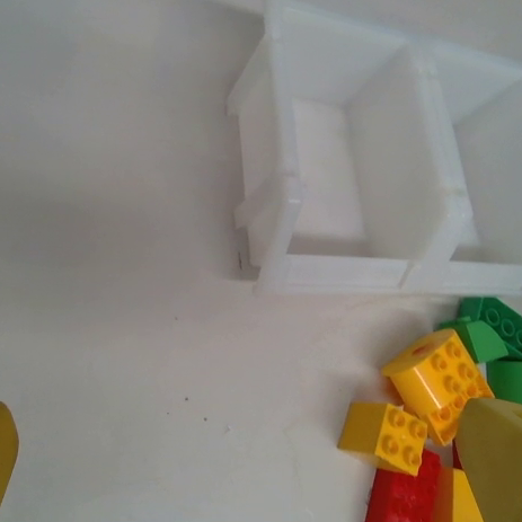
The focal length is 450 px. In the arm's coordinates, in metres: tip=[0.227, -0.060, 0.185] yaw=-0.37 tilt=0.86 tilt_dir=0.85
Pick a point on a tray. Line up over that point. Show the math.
Tray: at (363, 274)
Spot straight below the gripper: (120, 420)
Error right in the picture: about 0.140 m
Error up in the picture: about 0.087 m
Picture right, in the arm's axes = (cos(yaw), sin(yaw)) = (cos(-0.37), sin(-0.37)) = (0.932, -0.362)
Picture up, in the arm's axes = (-sin(yaw), cos(yaw)) = (0.362, 0.932)
Move = error right * picture right + error up * picture up = 0.140 * (0.932, -0.362) + 0.087 * (0.362, 0.932) = (0.162, 0.030) m
Goal = tip + move = (0.227, -0.060) + (0.162, 0.030) = (0.389, -0.030) m
Distance to move = sqrt(0.162^2 + 0.030^2) = 0.165 m
Lined up to begin with (within 0.02 m)? 0.165 >= 0.02, so no
